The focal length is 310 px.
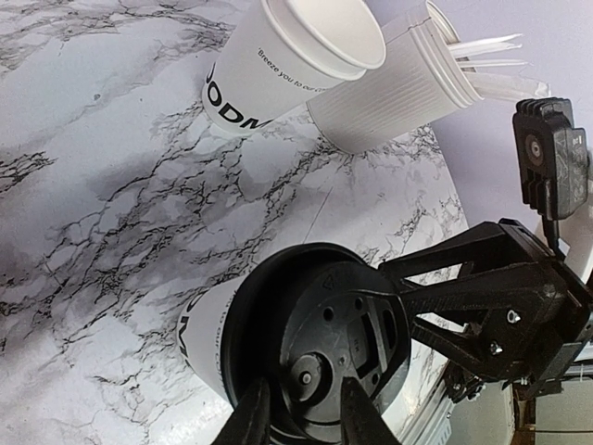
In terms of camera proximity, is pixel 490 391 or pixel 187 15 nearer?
pixel 187 15

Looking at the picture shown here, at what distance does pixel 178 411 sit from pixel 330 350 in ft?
0.441

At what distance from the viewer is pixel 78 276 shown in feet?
0.493

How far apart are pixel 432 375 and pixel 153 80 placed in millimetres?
453

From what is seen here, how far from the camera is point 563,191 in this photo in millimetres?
104

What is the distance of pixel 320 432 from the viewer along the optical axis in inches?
3.70

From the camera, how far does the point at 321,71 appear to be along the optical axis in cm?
15.8

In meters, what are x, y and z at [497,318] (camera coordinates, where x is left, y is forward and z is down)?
(-0.095, 0.129, 0.044)

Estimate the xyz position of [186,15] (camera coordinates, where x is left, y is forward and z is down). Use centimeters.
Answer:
(10.8, 23.2, -19.9)

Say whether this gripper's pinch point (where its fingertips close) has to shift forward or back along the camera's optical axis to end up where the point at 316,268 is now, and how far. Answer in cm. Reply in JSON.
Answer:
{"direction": "forward", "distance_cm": 2.0}

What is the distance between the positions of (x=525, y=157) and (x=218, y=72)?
0.199 m

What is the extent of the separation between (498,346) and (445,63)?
204 millimetres

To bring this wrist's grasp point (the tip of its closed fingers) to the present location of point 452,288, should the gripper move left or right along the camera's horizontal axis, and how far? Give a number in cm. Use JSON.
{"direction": "right", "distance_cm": 6.7}

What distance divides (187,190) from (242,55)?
0.324 feet

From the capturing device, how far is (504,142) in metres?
0.484

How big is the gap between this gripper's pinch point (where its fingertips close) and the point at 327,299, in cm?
3.3

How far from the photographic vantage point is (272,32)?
0.472 ft

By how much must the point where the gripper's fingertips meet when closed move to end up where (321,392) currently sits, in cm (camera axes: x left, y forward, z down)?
(-0.6, 0.7, 0.4)

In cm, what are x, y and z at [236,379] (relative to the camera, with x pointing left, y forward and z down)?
(2.1, 9.2, 4.9)

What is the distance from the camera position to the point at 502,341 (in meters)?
0.126

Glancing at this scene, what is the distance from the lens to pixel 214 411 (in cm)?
18.4

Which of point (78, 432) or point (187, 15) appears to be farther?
point (187, 15)

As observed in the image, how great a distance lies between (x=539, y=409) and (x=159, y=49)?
364.2cm

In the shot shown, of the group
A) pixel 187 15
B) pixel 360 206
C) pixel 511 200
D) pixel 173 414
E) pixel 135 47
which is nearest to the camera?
pixel 173 414

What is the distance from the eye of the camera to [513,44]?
0.783 feet

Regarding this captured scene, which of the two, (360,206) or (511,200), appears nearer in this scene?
(360,206)

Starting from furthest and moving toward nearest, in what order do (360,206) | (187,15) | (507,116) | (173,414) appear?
(507,116) > (360,206) > (187,15) > (173,414)
